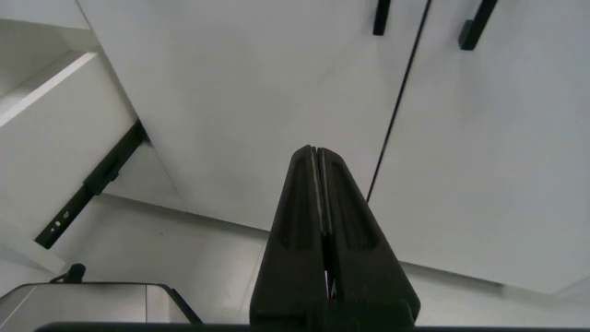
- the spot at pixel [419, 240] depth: 23 inches.
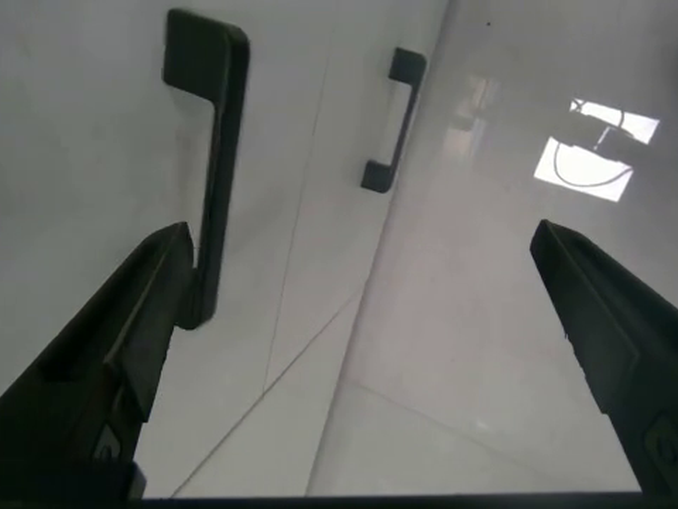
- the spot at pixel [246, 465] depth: 15 inches.
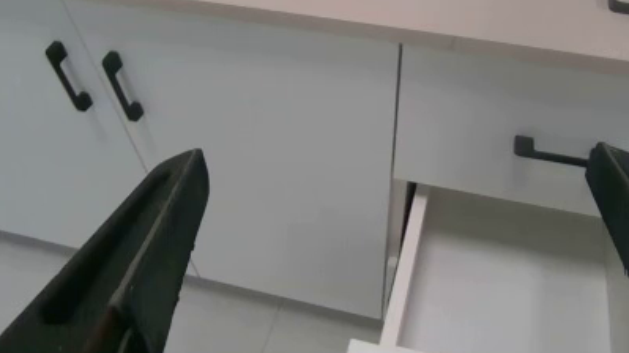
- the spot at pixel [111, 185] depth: 36 inches.
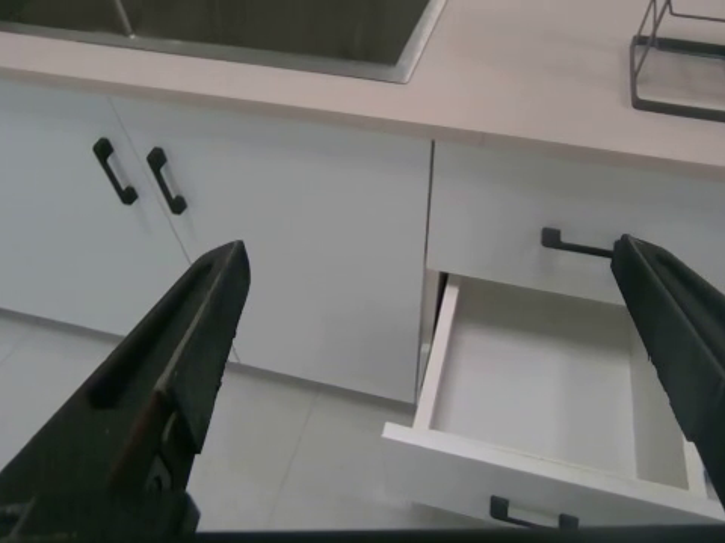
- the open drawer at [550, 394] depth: 30 inches.
